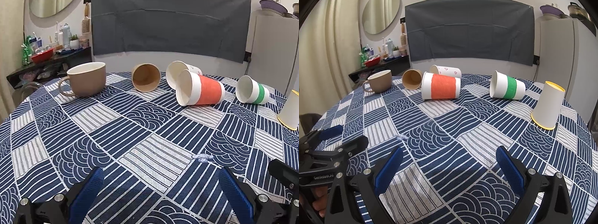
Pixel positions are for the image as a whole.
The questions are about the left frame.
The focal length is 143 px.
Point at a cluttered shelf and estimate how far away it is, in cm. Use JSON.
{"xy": [51, 55], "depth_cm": 62.5}
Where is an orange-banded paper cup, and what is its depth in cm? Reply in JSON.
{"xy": [200, 90], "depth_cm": 25.1}
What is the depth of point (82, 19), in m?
0.66
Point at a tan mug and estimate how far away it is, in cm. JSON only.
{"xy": [88, 78], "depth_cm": 26.8}
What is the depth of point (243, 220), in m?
0.06
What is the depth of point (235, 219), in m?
0.11
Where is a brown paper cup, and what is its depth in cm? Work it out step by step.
Position in the image: (146, 77)
Endpoints: (131, 78), (160, 78)
Apparent size = 160 - 131 = 29 px
True size ≈ 6.9 cm
Depth = focal length × true size / apparent size = 143 × 6.9 / 29 = 34.0 cm
